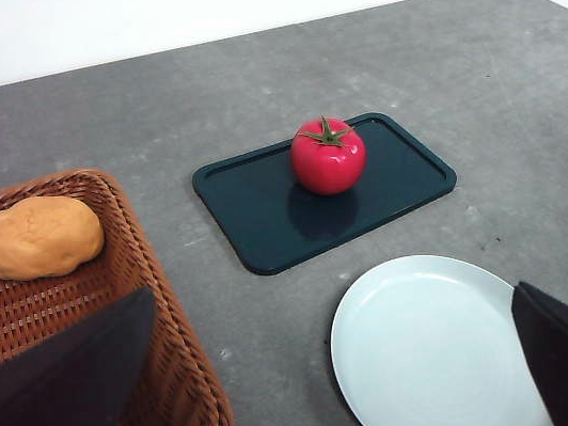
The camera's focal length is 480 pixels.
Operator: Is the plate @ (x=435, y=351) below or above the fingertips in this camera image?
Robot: below
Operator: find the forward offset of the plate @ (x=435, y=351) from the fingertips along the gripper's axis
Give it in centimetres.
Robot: about 22.1 centimetres
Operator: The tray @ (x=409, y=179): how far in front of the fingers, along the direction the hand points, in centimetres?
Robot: about 42.0 centimetres
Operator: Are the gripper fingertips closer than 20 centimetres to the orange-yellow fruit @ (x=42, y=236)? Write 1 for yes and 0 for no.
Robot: 0
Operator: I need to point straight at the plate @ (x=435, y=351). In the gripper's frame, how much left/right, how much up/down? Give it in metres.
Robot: right by 0.080 metres, down by 0.200 metres
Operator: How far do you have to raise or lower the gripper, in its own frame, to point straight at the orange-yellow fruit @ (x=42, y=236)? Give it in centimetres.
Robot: down by 9.8 centimetres
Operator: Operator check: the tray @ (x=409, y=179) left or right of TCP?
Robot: right
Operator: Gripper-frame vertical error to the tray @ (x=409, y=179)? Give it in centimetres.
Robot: down by 12.2 centimetres
